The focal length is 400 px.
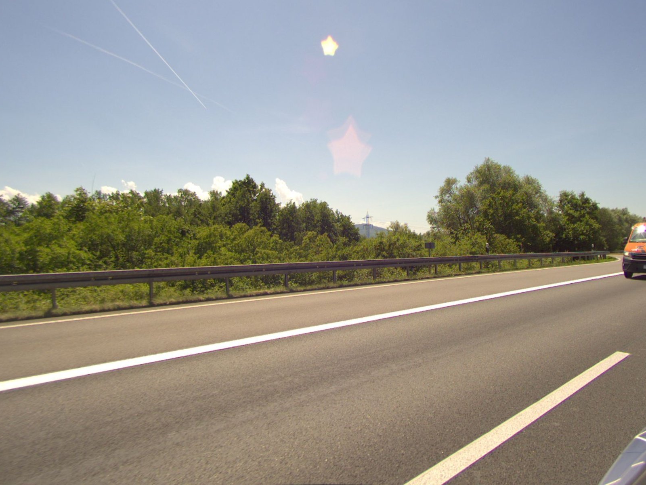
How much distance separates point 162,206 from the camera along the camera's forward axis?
72.6 meters

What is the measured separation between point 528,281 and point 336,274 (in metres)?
7.06

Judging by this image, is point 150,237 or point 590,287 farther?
point 150,237

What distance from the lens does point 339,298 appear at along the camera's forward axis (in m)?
10.1

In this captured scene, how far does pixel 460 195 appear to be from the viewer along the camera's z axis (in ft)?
146

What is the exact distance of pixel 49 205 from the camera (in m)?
17.9

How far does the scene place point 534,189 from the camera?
41.4m

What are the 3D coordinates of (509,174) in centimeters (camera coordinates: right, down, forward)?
(2038, -712, 4344)

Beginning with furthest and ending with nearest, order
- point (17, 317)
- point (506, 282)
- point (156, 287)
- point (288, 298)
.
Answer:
point (506, 282)
point (156, 287)
point (288, 298)
point (17, 317)

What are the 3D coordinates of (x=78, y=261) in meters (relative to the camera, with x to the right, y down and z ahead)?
(-7.87, 0.59, 13.00)

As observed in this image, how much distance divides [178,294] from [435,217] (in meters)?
41.1

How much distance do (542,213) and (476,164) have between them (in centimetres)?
957

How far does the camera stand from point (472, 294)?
417 inches

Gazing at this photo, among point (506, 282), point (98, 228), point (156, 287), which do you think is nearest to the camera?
point (156, 287)

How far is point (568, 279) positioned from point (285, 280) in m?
10.3

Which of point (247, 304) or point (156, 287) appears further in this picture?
point (156, 287)

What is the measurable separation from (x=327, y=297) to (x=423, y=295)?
8.33ft

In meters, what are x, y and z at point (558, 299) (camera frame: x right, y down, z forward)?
(5.78, 1.34, 9.77)

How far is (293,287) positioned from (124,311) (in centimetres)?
491

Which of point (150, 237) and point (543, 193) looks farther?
point (543, 193)

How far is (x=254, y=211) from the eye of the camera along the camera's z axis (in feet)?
217

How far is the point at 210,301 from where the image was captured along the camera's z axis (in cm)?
991

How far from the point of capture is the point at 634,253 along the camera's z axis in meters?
16.1
